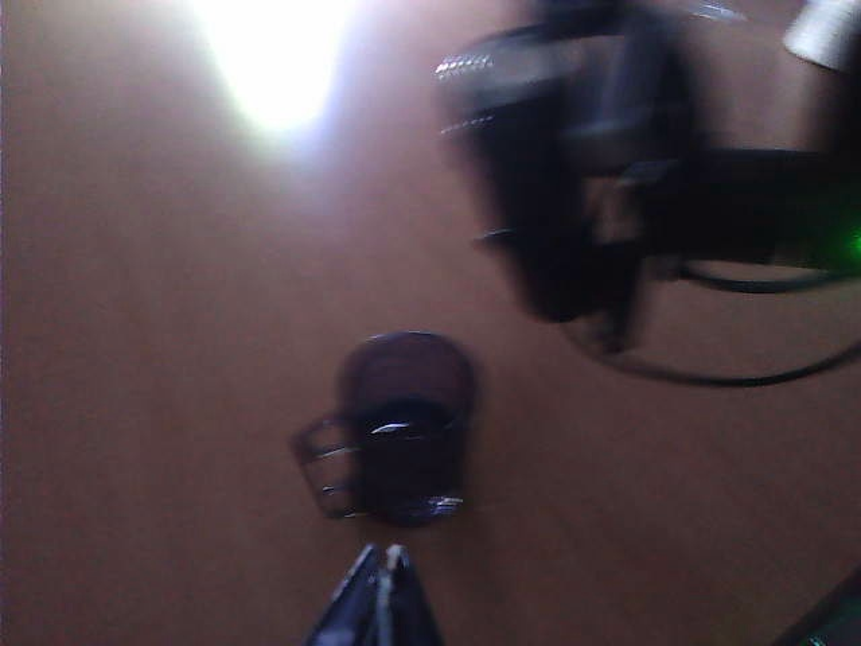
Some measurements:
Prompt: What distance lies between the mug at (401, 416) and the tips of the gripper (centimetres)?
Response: roughly 13.4 cm

